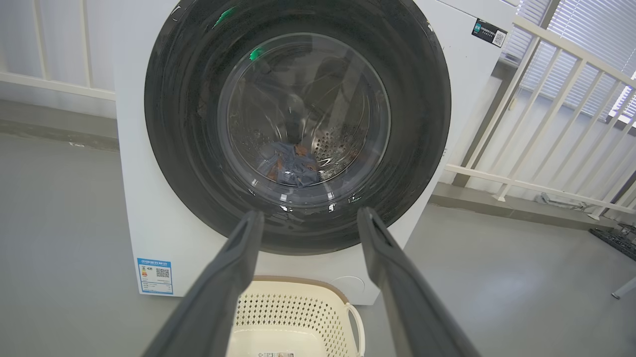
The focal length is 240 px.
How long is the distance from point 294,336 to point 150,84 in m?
0.54

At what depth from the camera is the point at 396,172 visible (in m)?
0.41

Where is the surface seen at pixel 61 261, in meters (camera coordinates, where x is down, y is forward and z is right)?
(0.208, 0.540, -0.603)

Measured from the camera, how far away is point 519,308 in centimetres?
74.6

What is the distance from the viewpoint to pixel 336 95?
0.39m

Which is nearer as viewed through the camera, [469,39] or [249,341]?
[469,39]

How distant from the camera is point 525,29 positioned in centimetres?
92.6

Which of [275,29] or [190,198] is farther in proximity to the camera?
[190,198]

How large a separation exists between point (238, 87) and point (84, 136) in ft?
3.23

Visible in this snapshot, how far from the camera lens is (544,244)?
44.23 inches

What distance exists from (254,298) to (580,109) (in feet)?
5.08

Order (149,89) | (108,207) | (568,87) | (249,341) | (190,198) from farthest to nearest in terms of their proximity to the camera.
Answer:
1. (568,87)
2. (108,207)
3. (249,341)
4. (190,198)
5. (149,89)

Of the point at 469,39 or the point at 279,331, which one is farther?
the point at 279,331

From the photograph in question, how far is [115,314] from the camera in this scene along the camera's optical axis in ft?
1.55

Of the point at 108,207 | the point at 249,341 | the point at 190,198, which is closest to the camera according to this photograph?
the point at 190,198

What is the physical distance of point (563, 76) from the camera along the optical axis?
39.88 inches

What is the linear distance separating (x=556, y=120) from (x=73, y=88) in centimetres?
205.4

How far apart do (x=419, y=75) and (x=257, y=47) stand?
0.748ft

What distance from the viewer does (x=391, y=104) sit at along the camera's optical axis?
1.219 feet

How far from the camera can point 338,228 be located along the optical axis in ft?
1.43

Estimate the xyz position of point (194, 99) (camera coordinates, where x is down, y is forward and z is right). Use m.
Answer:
(-0.102, 0.332, -0.170)

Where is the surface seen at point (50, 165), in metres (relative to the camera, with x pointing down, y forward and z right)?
(-0.027, 0.823, -0.960)

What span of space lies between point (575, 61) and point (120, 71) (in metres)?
1.60
